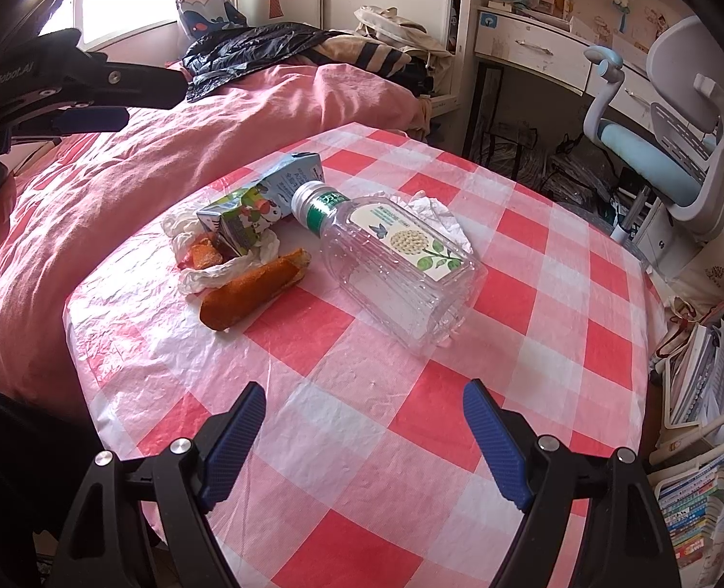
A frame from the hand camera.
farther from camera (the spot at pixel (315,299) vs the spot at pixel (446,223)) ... the spot at pixel (446,223)
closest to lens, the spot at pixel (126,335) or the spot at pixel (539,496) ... the spot at pixel (539,496)
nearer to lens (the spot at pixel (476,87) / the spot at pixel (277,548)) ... the spot at pixel (277,548)
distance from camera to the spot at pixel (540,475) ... 58 millimeters
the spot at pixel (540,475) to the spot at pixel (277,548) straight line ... 130 millimeters
